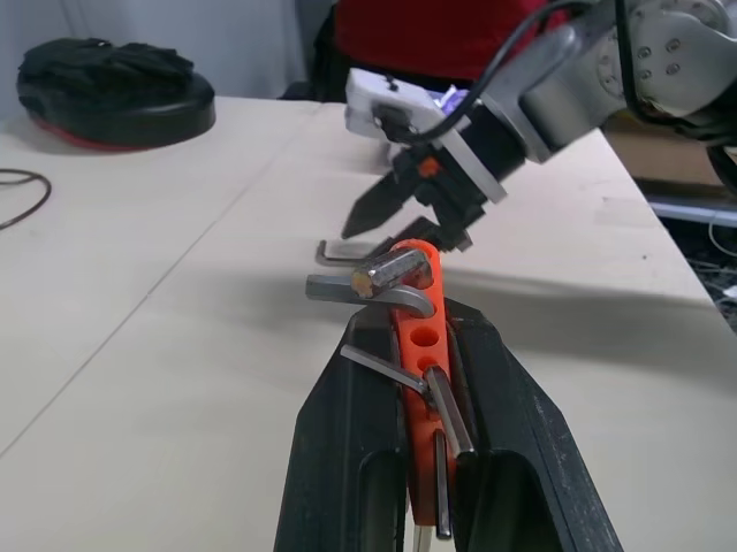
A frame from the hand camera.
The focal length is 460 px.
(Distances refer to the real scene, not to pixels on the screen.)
est. distance the spot at (12, 177) to the spot at (233, 366) ... 14.4 in
farthest of the spot at (373, 129) and the spot at (344, 395) ... the spot at (373, 129)
farther from viewpoint the spot at (507, 283) vs the spot at (233, 366) ... the spot at (507, 283)
the spot at (12, 177) depth (from camera) ... 17.4 in
the spot at (519, 154) or the spot at (412, 438) farther away ... the spot at (519, 154)
measured distance the spot at (373, 129) to the spot at (519, 154) ... 3.2 in
